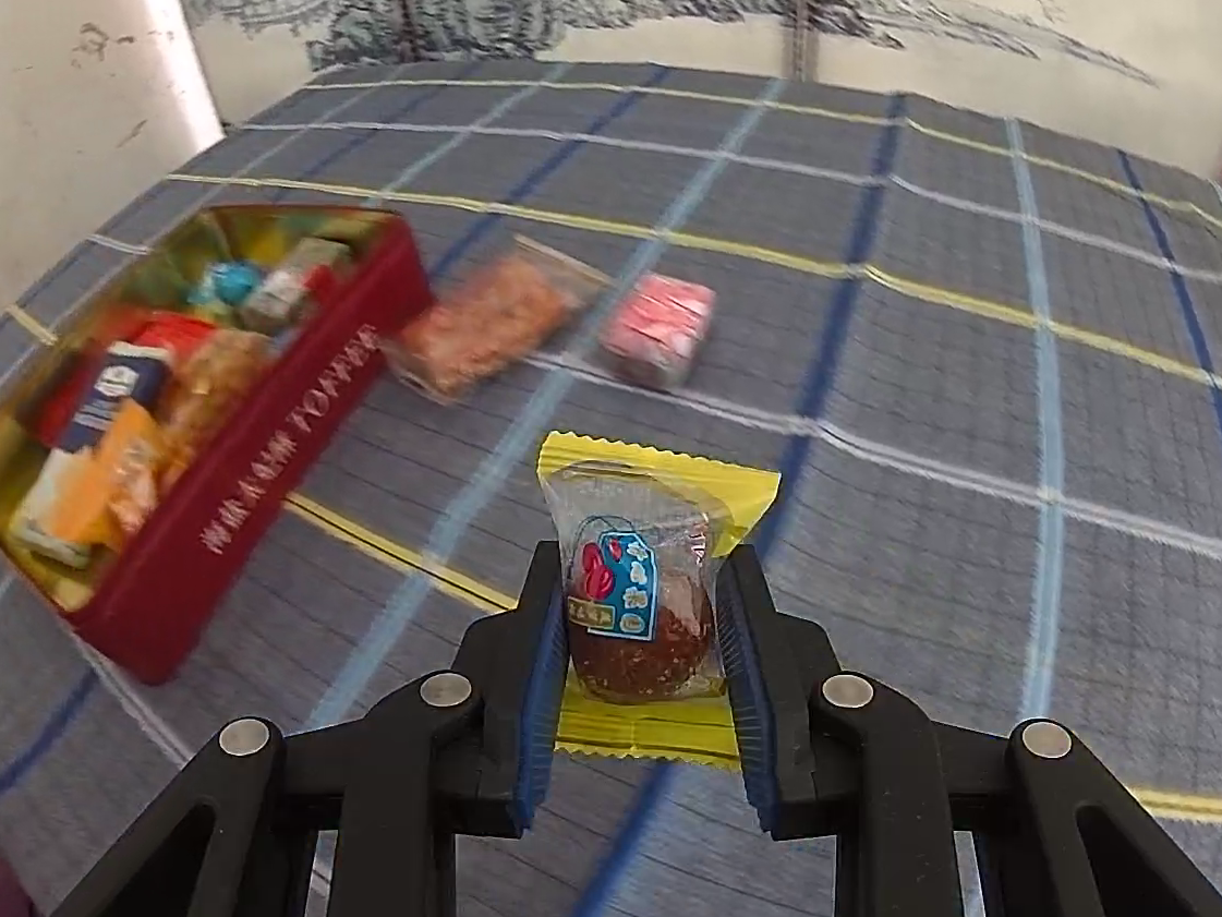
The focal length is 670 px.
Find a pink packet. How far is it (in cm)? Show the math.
Location: (662, 332)
Edges: (614, 309), (699, 348)
Span in the image = √((699 - 614)² + (348 - 309)²) = 94 px
Physical span ≈ 3.8 cm
Distance from the camera = focal length · physical span / span in the image = 670 · 3.8 / 94 = 27.1 cm
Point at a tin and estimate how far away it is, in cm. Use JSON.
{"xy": [280, 479], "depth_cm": 23.7}
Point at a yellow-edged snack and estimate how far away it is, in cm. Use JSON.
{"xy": [640, 620], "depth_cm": 10.4}
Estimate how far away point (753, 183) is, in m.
0.40
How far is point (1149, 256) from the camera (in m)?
0.33
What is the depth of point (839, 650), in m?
0.19
